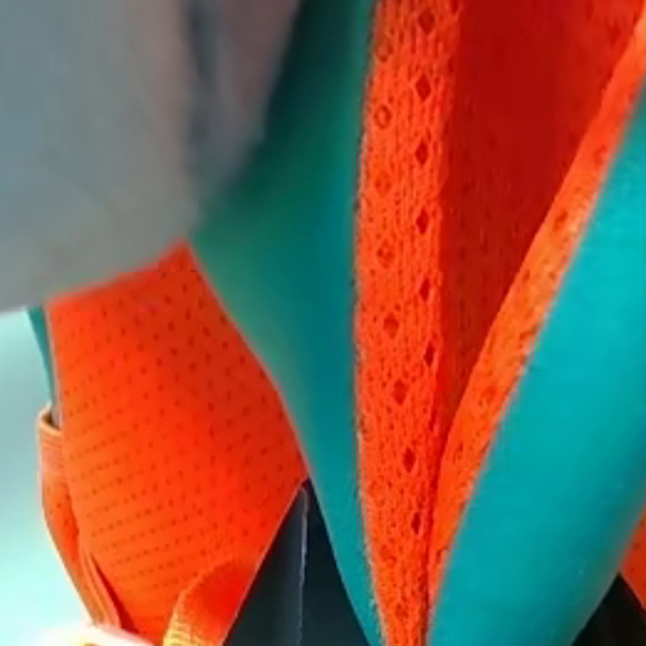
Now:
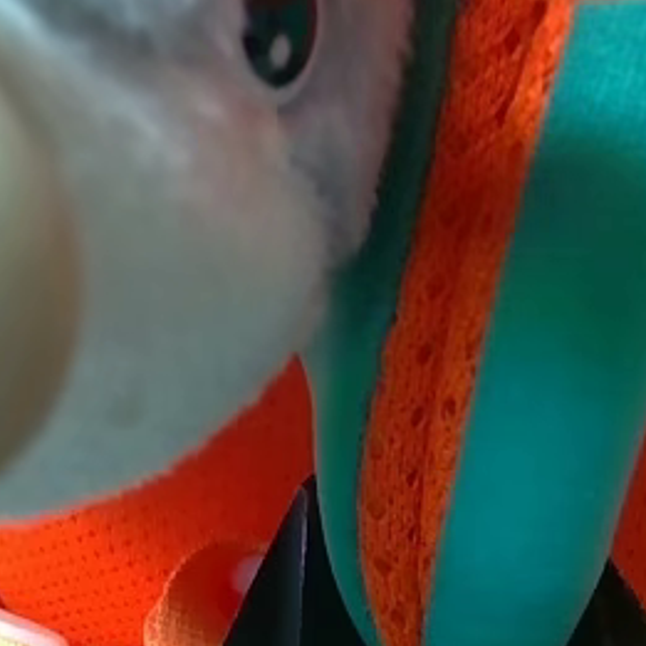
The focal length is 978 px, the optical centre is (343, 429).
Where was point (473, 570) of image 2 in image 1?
moved
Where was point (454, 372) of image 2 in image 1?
moved
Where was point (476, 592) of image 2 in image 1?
moved
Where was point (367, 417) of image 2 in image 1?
moved
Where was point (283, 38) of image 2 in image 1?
moved
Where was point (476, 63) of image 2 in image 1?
moved
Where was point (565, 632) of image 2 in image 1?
on the gripper
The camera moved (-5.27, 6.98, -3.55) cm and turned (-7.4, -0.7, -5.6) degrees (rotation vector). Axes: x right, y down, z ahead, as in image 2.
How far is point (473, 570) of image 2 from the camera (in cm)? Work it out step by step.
Same point in image 1: it moved, so can't triangulate
Estimated depth ≈ 7.8 cm
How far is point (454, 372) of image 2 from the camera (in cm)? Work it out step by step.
Same point in image 1: it moved, so can't triangulate
Estimated depth ≈ 7.0 cm
